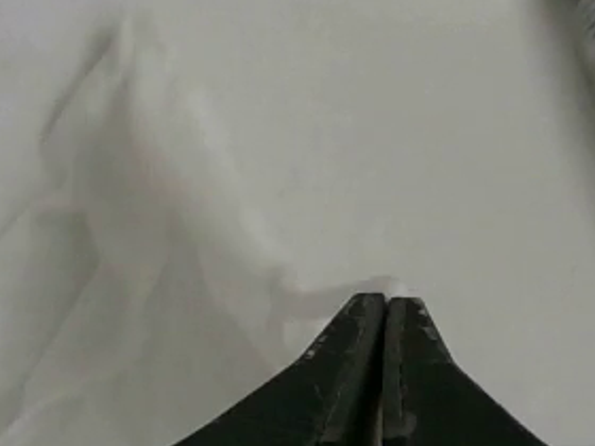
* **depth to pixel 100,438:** 15.4 in
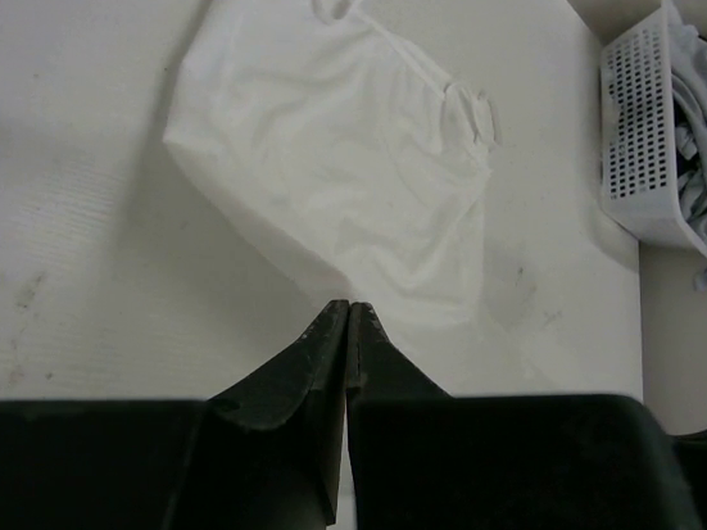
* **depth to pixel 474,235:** 18.9 in
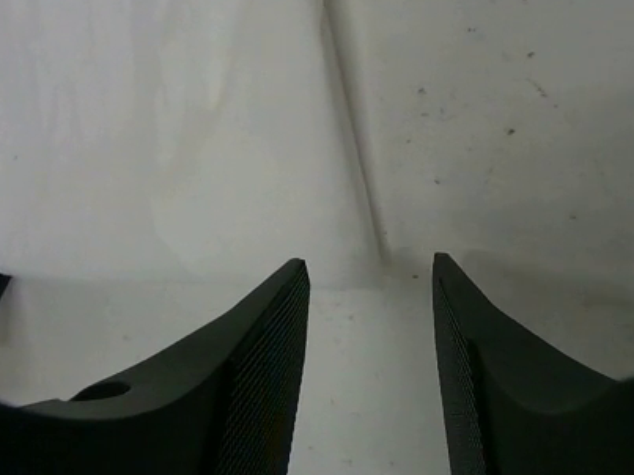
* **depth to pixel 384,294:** 7.0 in
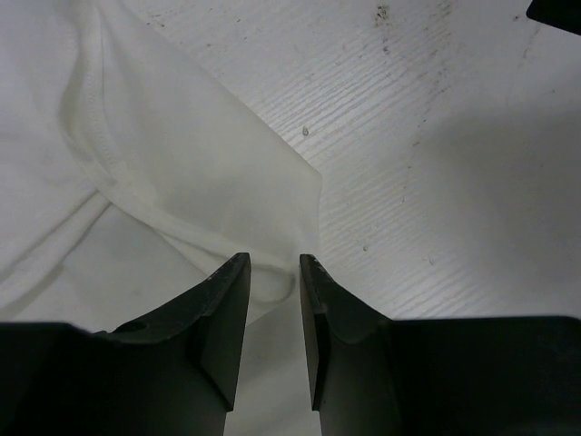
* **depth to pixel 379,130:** 6.9 in
